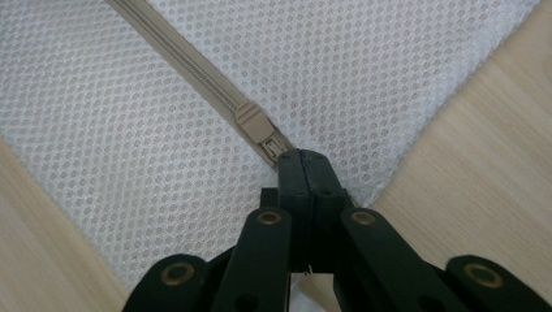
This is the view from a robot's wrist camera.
In this picture, how far from the camera is pixel 508,161, in cm?
Answer: 11.5
Quick one: depth of the zipper slider, in cm?
Answer: 12.0
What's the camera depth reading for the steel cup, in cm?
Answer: Not in the image
